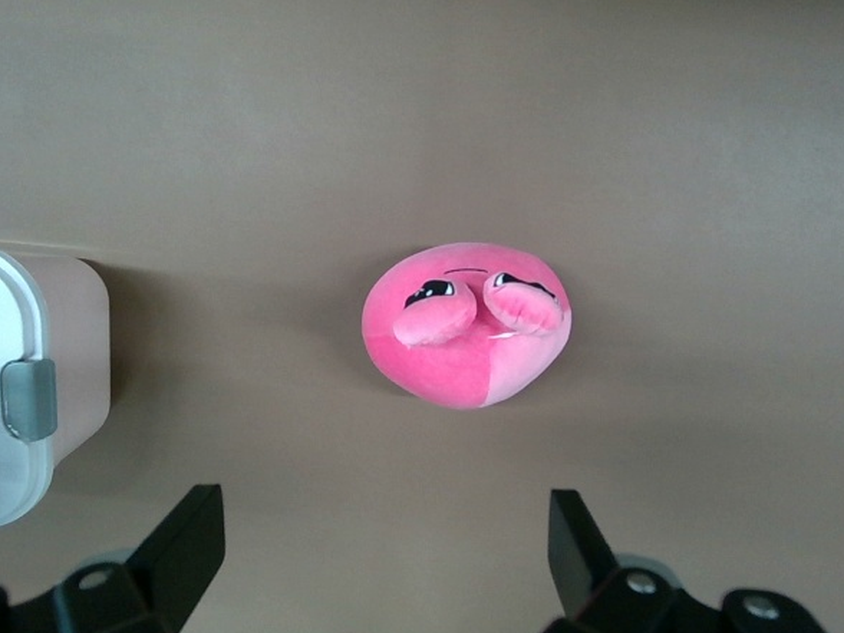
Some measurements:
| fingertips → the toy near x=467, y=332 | 10.2 inches. |
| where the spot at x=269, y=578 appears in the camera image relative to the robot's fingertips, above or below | Below. |
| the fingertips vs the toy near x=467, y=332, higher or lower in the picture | Lower. |
